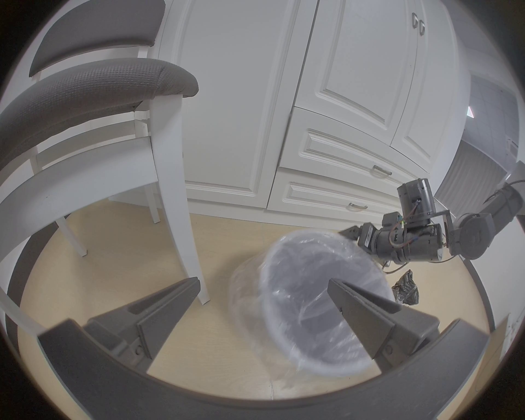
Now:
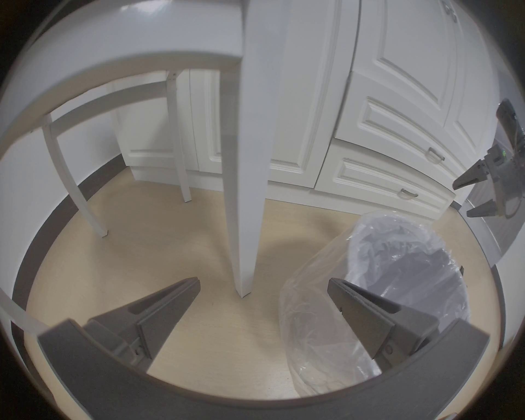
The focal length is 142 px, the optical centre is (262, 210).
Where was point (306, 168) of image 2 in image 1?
[258, 192]
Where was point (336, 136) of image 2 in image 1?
[280, 165]
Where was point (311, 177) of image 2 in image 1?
[263, 198]
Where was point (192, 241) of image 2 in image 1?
[161, 258]
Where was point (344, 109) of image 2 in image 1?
[286, 141]
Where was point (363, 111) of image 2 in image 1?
[304, 142]
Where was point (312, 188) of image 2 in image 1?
[265, 208]
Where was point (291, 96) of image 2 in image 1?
[239, 132]
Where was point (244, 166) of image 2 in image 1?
[173, 226]
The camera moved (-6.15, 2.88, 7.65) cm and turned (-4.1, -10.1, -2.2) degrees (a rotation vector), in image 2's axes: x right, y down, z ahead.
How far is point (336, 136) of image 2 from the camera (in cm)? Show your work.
Same point in image 1: (280, 165)
Lens distortion: too large to triangulate
Estimated depth ≈ 32.6 cm
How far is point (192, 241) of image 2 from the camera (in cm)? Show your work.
Same point in image 1: (161, 258)
Lens distortion: too large to triangulate
Estimated depth ≈ 36.2 cm
